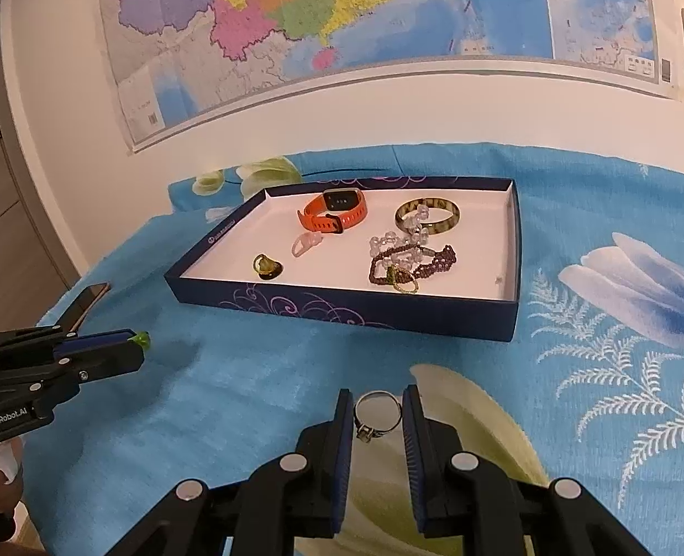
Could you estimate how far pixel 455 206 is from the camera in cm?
30.9

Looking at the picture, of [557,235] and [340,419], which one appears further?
[557,235]

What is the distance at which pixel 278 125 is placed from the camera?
1.533 ft

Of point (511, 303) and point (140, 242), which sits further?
point (140, 242)

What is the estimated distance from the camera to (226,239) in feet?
1.197

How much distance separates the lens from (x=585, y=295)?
191 millimetres

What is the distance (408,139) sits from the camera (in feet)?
1.330

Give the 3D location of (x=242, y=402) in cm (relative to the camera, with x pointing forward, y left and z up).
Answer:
(19.4, 6.3, -7.5)

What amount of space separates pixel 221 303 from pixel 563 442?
0.873 ft

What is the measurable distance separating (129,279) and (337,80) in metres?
0.372

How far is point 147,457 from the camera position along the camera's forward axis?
170mm

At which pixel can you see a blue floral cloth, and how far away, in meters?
(622, 376), 0.136 meters

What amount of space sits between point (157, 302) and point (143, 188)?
51.7cm

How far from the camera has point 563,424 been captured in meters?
0.129

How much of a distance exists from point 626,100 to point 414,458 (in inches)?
16.93

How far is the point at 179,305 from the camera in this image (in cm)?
30.5

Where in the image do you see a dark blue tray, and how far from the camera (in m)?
(352, 309), 0.216 m

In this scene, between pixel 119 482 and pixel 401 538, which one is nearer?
pixel 401 538

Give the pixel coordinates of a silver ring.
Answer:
[377,417]

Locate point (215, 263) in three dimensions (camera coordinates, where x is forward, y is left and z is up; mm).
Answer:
(338, 133, 17)
